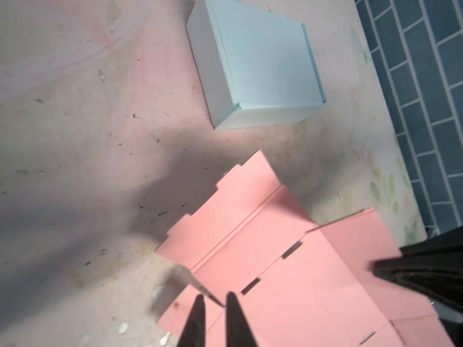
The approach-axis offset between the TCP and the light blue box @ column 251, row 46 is 17 cm.
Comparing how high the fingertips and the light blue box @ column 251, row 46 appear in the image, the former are lower.
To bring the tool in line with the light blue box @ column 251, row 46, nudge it right.
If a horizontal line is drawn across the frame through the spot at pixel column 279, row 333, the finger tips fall above it.
